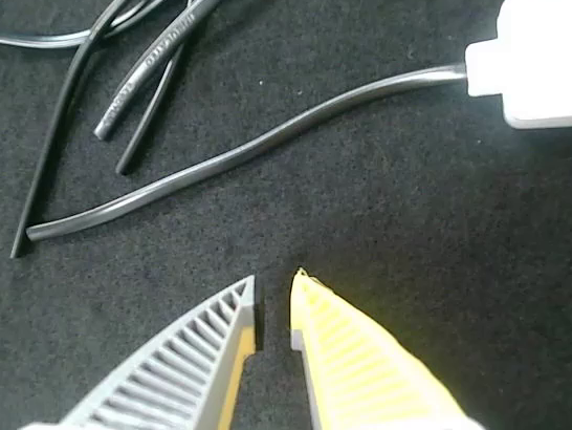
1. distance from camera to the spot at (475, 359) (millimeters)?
The spot at (475, 359) lies at roughly 122 mm from the camera.
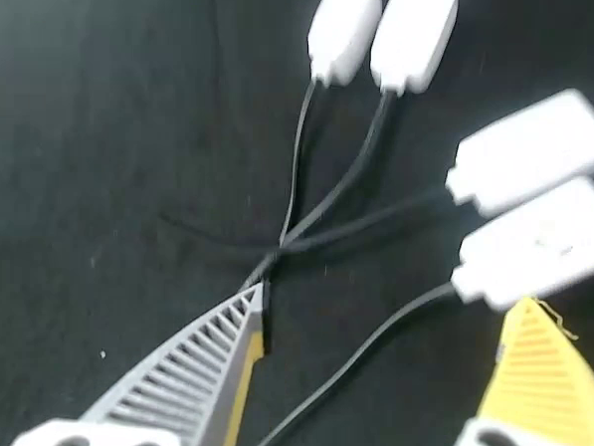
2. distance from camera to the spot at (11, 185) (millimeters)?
The spot at (11, 185) lies at roughly 282 mm from the camera.
